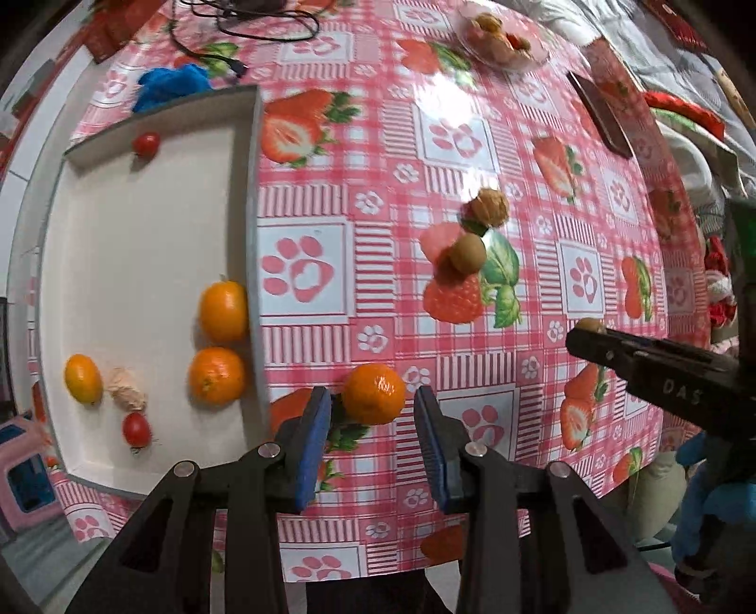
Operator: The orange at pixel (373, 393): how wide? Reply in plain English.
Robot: The orange at pixel (373, 393): about 3.8 cm.
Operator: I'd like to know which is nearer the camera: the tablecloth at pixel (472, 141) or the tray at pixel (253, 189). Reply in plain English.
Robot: The closer one is the tray.
